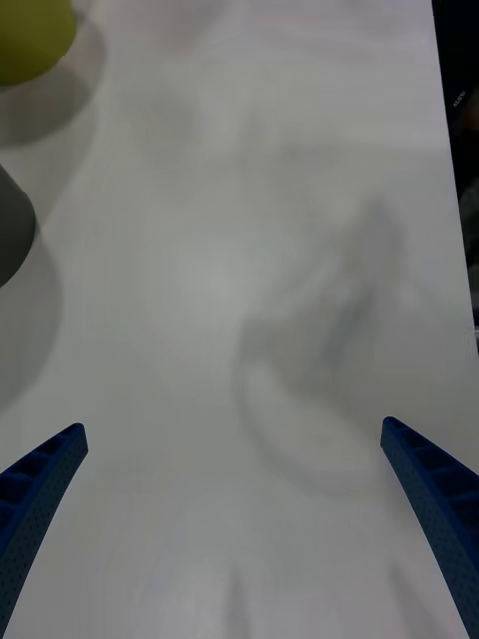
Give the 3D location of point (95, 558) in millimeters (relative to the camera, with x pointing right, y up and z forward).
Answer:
(-117, -194, 318)

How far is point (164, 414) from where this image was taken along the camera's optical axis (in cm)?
34.4

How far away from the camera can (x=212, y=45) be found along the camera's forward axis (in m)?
0.46

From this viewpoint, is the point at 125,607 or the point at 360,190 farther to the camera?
the point at 360,190

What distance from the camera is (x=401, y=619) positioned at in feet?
0.93

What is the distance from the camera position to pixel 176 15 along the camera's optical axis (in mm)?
481

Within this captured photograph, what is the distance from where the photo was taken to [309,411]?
1.084ft

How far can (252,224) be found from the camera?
0.39 metres

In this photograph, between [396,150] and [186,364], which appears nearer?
[186,364]

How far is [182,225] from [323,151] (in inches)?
6.46

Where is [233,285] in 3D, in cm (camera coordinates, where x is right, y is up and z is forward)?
(-0.5, 3.4, 37.1)

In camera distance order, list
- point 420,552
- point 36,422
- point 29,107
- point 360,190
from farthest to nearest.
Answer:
point 29,107
point 360,190
point 36,422
point 420,552

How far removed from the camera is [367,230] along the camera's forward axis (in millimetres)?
371

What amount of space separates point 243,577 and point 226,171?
0.37 meters

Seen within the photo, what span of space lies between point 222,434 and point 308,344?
10.8 cm

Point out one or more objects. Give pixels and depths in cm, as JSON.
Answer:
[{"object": "green bin", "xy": [34, 34], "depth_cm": 44.2}]

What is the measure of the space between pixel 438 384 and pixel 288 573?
192 mm

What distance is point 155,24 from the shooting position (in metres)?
0.48
